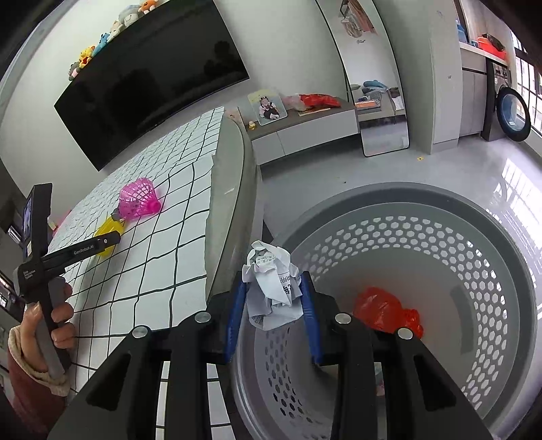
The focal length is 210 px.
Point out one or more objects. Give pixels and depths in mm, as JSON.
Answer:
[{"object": "bag", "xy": [386, 311], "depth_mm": 229}, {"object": "basket", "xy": [440, 271], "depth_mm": 190}]

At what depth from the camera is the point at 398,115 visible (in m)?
1.12

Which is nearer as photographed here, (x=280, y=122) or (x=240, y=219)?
(x=240, y=219)

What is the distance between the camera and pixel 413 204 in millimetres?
172

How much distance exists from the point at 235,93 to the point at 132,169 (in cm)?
99.1

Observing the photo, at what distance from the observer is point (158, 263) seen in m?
0.17

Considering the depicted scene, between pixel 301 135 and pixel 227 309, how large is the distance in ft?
4.25

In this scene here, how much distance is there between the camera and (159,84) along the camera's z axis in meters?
0.94

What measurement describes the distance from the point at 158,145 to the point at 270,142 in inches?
31.97

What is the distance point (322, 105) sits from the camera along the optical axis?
1.13 metres

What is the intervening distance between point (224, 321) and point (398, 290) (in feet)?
0.88

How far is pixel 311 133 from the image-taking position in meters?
1.19

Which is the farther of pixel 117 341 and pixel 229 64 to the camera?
pixel 229 64

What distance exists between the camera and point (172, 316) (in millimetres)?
132

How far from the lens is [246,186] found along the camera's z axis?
22.3 cm

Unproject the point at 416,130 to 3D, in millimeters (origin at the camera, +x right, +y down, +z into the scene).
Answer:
(1079, -751, 1146)

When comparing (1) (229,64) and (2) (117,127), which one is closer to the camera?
(1) (229,64)

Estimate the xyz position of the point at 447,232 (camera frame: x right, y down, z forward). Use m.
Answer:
(0.185, 0.002, 0.161)
